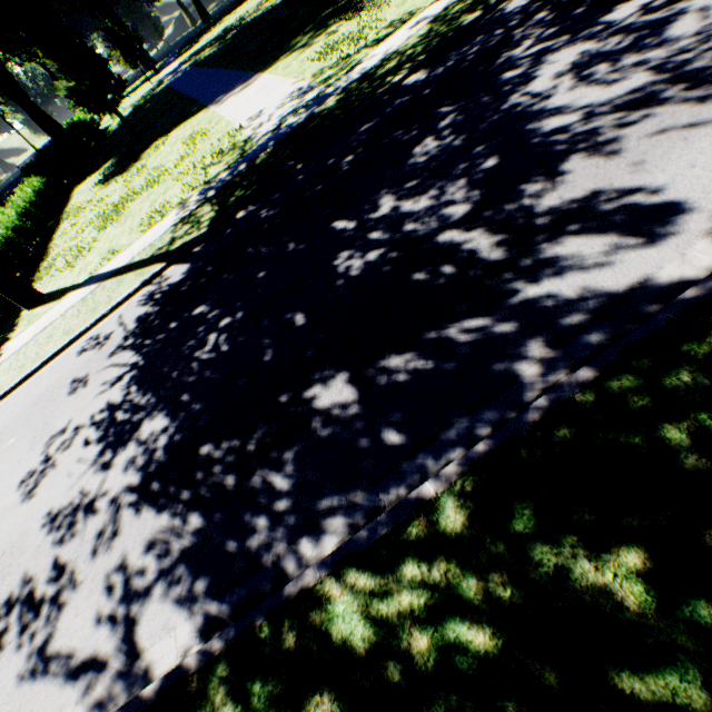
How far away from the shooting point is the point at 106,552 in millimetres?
4938

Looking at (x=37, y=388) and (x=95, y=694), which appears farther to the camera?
(x=37, y=388)

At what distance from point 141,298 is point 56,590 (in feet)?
21.5

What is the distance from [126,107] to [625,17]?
5768 centimetres

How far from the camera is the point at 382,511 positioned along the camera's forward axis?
11.7 ft

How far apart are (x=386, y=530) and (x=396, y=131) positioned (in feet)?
26.4

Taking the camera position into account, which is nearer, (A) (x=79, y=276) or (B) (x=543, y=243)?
(B) (x=543, y=243)

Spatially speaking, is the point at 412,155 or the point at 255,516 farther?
the point at 412,155

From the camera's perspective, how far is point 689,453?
2662 mm

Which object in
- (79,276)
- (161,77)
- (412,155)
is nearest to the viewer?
(412,155)

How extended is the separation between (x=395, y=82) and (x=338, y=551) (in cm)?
1075

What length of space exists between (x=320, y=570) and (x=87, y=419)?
630 cm

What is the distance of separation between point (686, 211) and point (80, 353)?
1197 cm

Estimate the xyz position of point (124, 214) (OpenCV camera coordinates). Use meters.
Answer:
(-9.76, -5.97, 14.98)

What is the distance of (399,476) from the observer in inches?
145

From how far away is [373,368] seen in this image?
15.0 ft

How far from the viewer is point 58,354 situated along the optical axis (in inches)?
383

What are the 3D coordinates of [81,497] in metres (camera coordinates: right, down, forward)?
(-4.50, 2.33, 5.84)

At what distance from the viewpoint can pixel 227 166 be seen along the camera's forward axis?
12.2 meters

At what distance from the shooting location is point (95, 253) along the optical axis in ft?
45.2

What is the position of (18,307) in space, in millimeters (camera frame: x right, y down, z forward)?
(-13775, -1974, 14523)

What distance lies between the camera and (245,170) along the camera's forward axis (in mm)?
10734

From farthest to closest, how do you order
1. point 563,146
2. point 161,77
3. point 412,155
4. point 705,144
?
1. point 161,77
2. point 412,155
3. point 563,146
4. point 705,144
